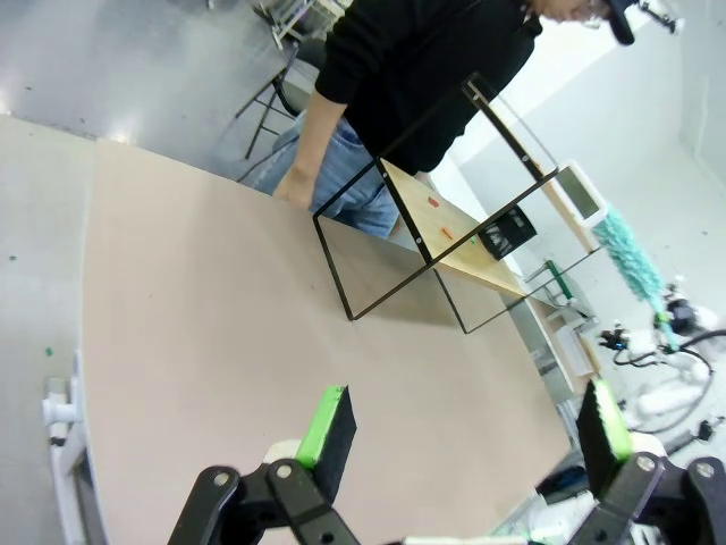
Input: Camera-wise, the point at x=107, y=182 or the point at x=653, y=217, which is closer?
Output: Should be the point at x=107, y=182.
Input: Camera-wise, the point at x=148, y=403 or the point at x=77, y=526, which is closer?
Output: Should be the point at x=148, y=403.
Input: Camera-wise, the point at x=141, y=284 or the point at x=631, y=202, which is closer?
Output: Should be the point at x=141, y=284.
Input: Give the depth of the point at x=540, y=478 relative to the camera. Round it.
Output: The depth is 31 inches.
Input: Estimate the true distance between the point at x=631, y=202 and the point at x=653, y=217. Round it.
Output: Approximately 10 inches.
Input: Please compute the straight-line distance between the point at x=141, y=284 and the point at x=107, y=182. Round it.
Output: About 6 inches, straight-line.
